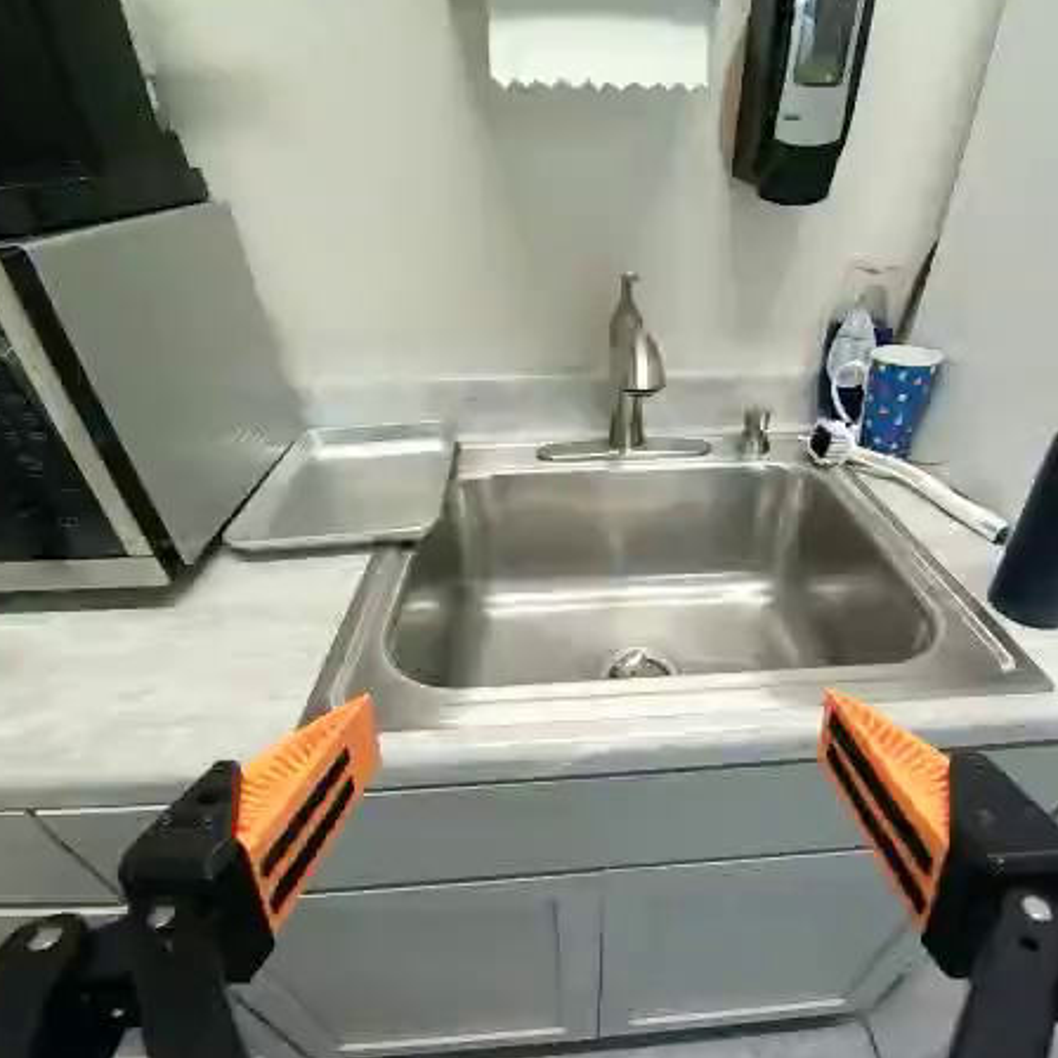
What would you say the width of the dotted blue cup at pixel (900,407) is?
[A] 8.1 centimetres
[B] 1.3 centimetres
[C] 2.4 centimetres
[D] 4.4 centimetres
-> A
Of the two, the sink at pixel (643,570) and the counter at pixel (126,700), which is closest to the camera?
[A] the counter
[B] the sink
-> A
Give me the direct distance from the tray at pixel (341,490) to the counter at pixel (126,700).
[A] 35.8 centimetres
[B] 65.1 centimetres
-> A
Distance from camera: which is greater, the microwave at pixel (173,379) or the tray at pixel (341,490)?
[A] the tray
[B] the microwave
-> A
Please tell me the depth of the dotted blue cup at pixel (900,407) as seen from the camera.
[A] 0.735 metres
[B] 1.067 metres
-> A
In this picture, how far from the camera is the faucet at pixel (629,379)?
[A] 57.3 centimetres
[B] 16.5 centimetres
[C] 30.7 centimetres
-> A
